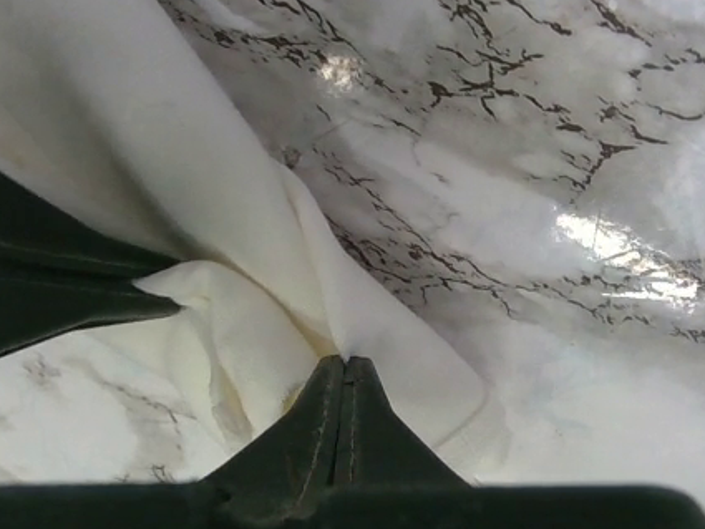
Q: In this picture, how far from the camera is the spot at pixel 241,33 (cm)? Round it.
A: 16 cm from the camera.
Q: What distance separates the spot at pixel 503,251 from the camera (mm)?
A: Approximately 169 mm.
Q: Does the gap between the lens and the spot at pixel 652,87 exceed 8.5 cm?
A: Yes.
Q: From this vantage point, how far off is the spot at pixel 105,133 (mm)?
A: Estimated at 165 mm.
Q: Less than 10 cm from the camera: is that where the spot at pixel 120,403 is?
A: No.
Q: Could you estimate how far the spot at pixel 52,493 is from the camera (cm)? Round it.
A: It's roughly 3 cm from the lens.
